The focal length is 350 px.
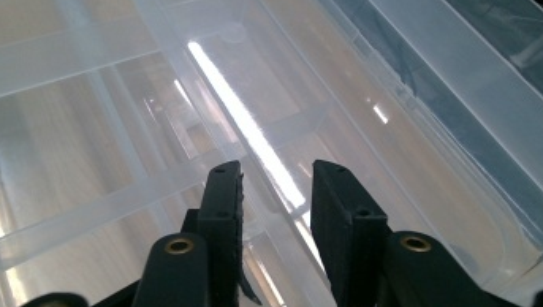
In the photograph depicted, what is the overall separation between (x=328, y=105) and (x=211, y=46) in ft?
0.433

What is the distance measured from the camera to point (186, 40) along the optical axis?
1.125 feet

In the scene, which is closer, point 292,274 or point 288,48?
point 292,274

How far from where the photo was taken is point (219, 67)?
34.0 centimetres

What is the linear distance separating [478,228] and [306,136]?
0.180m

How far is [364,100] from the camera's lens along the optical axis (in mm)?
366

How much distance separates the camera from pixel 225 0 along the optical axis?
1.229 feet

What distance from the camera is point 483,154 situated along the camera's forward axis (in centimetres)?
36.2

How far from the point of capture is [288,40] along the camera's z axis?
37.6 cm

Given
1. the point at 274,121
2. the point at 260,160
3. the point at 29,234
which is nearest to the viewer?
the point at 29,234

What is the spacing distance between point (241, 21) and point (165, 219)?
0.749 feet

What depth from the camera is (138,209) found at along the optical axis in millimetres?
255

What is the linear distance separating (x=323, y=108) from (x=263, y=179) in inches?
4.16

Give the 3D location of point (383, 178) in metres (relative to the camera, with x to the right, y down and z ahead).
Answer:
(0.105, 0.023, 0.331)

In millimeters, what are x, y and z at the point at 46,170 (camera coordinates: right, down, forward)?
(-178, 13, 259)

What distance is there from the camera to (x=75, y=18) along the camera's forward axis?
1.081 feet
